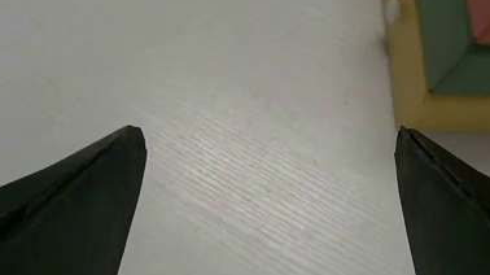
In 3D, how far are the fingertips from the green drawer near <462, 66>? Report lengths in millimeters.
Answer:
188mm
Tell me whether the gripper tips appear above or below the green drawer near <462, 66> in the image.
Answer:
below
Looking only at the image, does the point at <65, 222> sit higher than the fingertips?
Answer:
no
